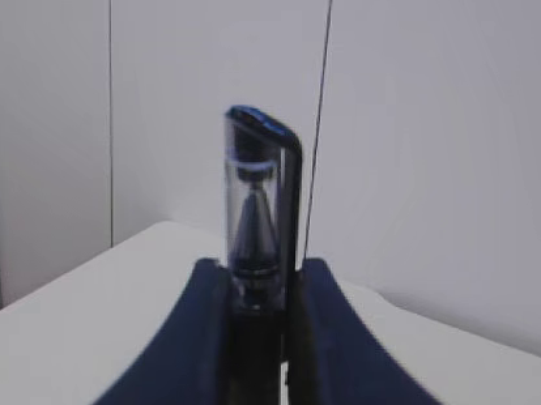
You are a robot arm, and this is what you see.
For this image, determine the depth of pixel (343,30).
approx. 87.3 cm
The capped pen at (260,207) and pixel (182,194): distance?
approx. 104.6 cm
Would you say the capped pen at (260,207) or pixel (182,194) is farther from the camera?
pixel (182,194)
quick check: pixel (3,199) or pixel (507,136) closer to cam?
pixel (507,136)
